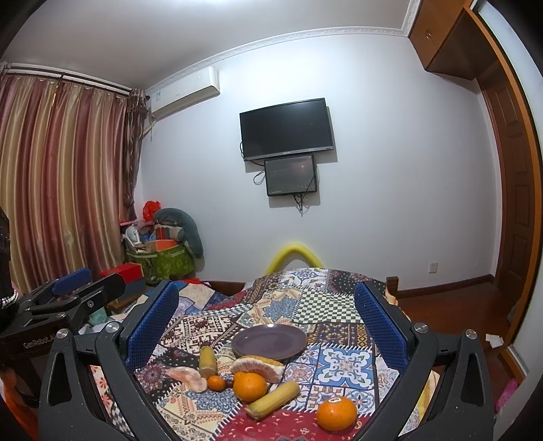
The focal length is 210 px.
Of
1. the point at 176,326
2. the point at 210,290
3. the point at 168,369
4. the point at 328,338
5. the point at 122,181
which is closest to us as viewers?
the point at 168,369

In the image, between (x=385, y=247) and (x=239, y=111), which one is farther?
(x=239, y=111)

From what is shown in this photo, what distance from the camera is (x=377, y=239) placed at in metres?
1.50

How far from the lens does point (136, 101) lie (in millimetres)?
1812

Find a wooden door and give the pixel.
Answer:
(508, 190)

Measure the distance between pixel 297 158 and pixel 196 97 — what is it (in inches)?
47.93

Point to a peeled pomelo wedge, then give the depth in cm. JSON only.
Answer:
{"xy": [257, 367], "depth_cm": 36.7}

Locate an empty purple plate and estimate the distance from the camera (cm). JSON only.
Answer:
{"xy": [268, 341], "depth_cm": 49.6}

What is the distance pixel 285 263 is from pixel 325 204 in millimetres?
589

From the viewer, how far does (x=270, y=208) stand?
1.73 m

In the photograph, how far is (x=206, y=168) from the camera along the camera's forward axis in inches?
73.24

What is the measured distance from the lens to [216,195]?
1.86 metres

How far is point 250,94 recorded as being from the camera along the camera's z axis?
1630 millimetres

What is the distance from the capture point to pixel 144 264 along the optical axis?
1.65 m

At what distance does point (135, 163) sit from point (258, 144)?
1.47m

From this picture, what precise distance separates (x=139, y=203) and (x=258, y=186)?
4.754 feet

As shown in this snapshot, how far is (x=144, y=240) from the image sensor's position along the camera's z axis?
1.77 m

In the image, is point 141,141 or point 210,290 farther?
point 141,141

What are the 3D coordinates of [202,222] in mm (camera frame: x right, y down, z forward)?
(-604, -25, 1947)

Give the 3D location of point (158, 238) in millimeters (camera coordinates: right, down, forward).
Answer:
(-978, 119, 1752)
